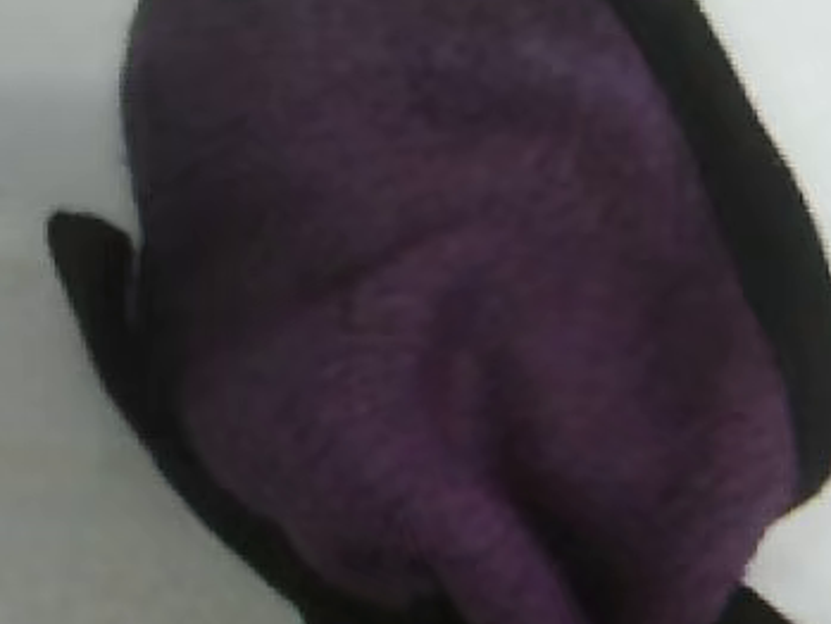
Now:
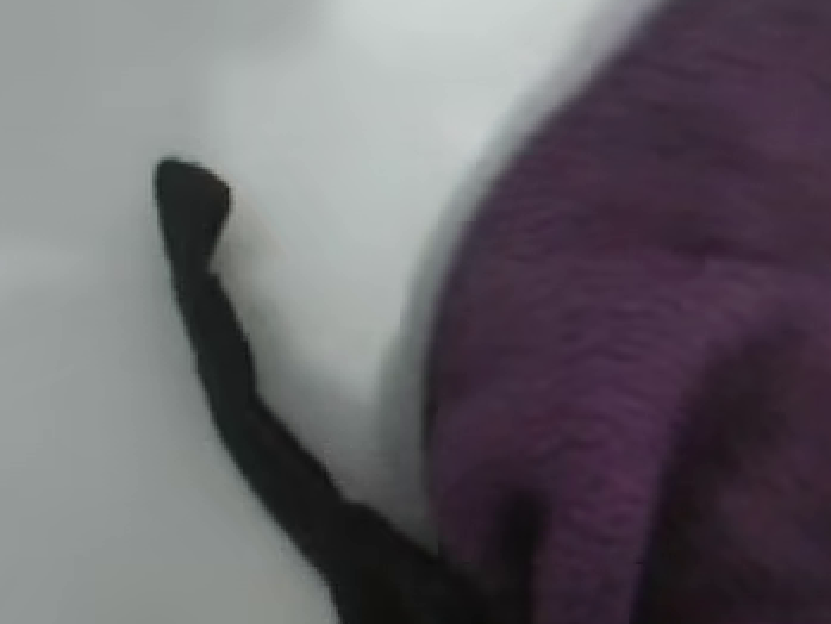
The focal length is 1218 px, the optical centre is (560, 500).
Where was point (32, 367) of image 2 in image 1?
out of view
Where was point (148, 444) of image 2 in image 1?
out of view
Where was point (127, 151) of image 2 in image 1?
out of view
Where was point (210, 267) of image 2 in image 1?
out of view
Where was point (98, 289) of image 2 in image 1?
out of view
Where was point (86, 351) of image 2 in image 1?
out of view
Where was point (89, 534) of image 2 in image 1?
out of view
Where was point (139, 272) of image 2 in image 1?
out of view
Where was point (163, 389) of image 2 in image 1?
out of view
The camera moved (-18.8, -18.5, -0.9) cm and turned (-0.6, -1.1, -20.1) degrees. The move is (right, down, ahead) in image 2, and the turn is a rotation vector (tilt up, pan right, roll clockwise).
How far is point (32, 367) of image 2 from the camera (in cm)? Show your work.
Match in image 1: out of view, so can't triangulate
Depth ≈ 13.5 cm
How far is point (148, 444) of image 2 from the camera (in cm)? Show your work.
Match in image 1: out of view, so can't triangulate
Depth ≈ 13.5 cm
